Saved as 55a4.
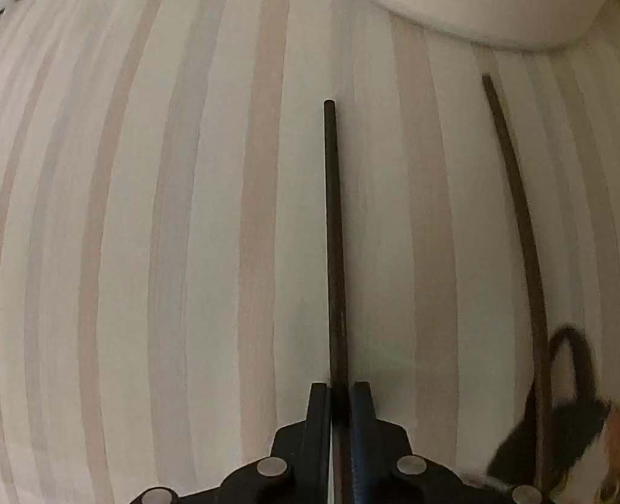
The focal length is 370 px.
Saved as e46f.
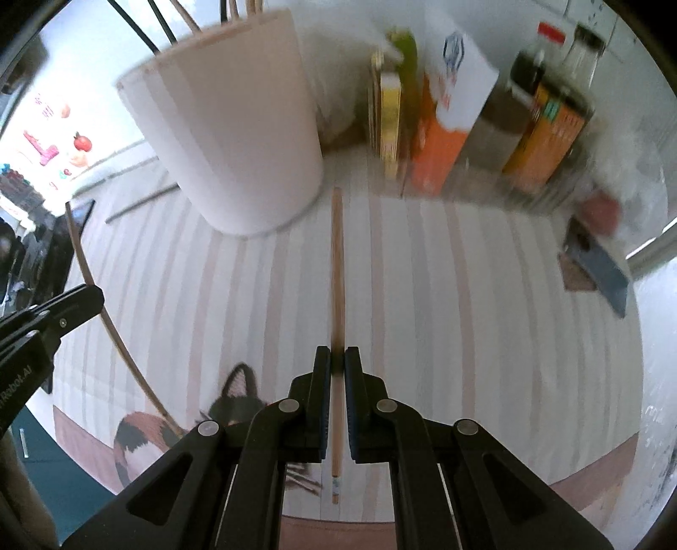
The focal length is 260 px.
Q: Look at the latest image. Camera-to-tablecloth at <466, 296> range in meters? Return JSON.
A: {"estimate_m": 0.257}
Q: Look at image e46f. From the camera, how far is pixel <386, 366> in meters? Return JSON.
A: {"estimate_m": 0.240}
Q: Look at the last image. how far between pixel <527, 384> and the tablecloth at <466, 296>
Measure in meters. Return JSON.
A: {"estimate_m": 0.127}
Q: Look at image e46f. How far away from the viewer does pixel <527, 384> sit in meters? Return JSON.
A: {"estimate_m": 0.216}
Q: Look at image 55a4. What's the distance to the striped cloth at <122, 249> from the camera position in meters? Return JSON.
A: {"estimate_m": 0.148}
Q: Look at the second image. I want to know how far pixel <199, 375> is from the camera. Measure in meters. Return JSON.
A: {"estimate_m": 0.246}
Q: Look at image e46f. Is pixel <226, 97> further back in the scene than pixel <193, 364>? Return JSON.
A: {"estimate": false}
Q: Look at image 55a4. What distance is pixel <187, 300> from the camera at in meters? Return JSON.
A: {"estimate_m": 0.140}
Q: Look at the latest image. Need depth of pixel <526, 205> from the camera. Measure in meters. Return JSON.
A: {"estimate_m": 0.280}
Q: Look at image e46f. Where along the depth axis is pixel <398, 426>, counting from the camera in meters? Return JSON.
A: {"estimate_m": 0.069}
